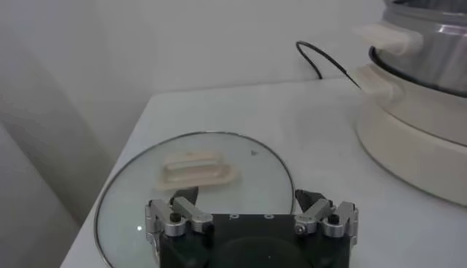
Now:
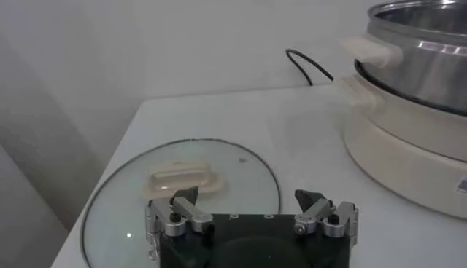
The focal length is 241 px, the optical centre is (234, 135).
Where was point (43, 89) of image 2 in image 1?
[54, 84]
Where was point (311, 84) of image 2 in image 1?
[321, 78]
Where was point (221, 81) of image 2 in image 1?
[230, 75]
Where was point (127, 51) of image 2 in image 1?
[136, 45]
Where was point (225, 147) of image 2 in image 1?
[236, 140]
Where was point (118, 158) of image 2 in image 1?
[129, 151]
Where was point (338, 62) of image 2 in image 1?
[349, 54]
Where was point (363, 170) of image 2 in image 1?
[377, 162]
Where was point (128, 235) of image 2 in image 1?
[139, 228]
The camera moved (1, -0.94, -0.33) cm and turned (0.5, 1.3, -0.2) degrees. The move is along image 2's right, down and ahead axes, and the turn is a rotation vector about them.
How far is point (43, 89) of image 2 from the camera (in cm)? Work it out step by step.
Match in image 1: (54, 84)
Lens distortion: small
Corrected for the turn = (54, 84) rotated by (-0.5, -1.3, 0.2) degrees = (46, 85)
Disparity in y = 85 - 89 = -4 px, too small to triangulate
Depth by eye ≈ 59.2 cm
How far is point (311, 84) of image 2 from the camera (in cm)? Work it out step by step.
Match in image 1: (321, 78)
Lens distortion: small
Corrected for the turn = (321, 78) rotated by (-0.5, -1.3, 0.2) degrees = (315, 81)
Disparity in x = 315 - 311 = 4 px, too small to triangulate
Depth by eye ≈ 65.5 cm
